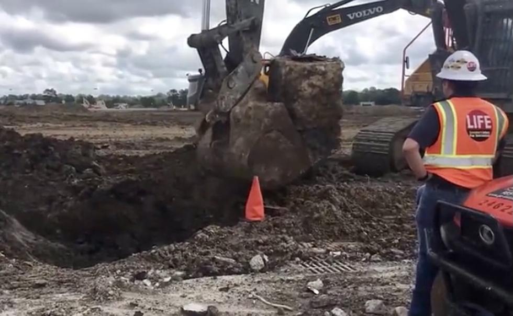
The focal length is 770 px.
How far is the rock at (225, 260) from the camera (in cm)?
658.2
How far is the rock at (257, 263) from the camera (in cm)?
650.8
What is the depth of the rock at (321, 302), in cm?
557.8
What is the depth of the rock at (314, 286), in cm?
593.0
